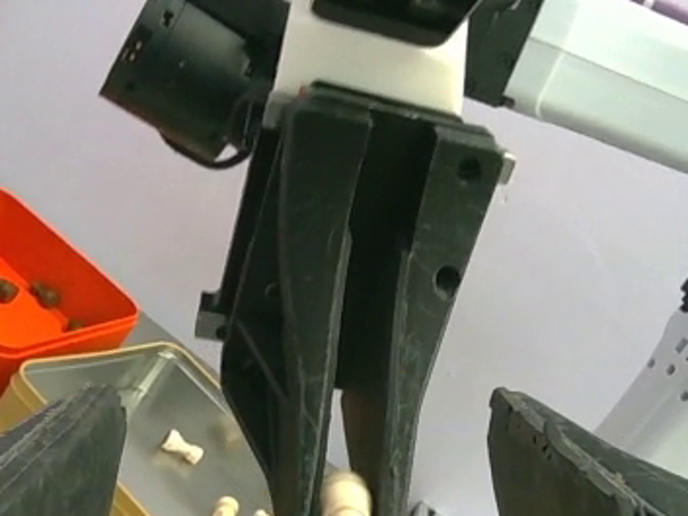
What is the depth separation between the spot at (497, 427) and the spot at (234, 400), the farther of the two? -> 9.6 centimeters
Give me the depth of the spot at (314, 180). -> 21.4 centimeters
Please estimate how far the spot at (234, 400) lies from the spot at (519, 263). -> 56.4 centimeters
What's the range from the camera to the spot at (519, 263)? -> 76.3 centimeters
Tell me the distance between the camera and the spot at (453, 470). -> 80.4 centimeters
Depth reading at the spot at (410, 123)? -> 22.5 centimeters
From this vantage point, how far off is the spot at (310, 370)? -> 20.6 centimeters
